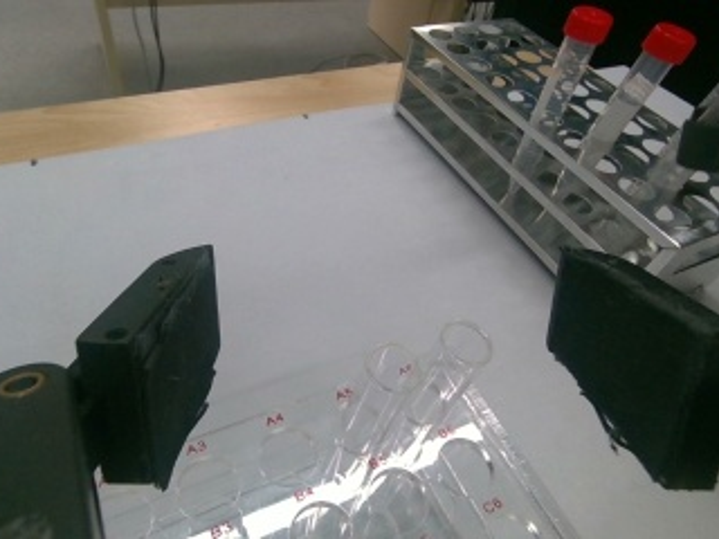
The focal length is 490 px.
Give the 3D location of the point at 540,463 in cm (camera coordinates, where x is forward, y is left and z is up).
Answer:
(22.8, -8.3, -8.9)

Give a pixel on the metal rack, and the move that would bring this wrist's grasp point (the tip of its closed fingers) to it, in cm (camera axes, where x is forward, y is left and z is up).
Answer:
[533, 169], offset (19.2, -10.2, 6.8)

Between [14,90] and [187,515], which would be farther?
[14,90]

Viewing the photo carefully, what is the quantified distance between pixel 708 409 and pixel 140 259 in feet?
0.866

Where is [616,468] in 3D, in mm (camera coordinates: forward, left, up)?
(233, -120, -93)

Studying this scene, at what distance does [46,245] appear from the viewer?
0.861ft

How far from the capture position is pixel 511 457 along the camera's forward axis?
22.8 centimetres

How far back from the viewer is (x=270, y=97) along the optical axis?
440 mm

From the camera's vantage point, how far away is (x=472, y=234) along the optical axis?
0.327 m

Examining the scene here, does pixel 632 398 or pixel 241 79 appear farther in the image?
pixel 241 79

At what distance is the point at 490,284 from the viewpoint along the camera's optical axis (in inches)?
11.79

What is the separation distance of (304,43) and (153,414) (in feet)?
7.173

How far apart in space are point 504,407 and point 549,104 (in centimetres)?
17.3

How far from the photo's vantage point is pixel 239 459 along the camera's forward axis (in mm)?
204

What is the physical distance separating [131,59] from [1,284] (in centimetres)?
166.8

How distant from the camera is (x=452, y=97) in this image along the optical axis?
0.353 m

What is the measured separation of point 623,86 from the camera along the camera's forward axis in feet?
0.888
